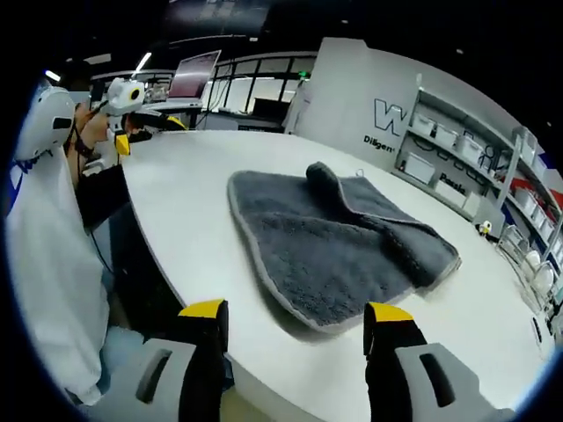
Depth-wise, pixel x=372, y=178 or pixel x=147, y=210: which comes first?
pixel x=147, y=210

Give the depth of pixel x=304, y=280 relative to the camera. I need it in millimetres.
154

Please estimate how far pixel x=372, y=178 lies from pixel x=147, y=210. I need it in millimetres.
737

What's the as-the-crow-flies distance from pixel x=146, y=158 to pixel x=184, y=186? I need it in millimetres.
210

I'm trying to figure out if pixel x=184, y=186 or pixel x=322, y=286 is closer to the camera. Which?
pixel x=322, y=286

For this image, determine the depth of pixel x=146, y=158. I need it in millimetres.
323

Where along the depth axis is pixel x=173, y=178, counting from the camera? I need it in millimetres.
272

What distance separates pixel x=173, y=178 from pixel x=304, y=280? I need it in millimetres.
278

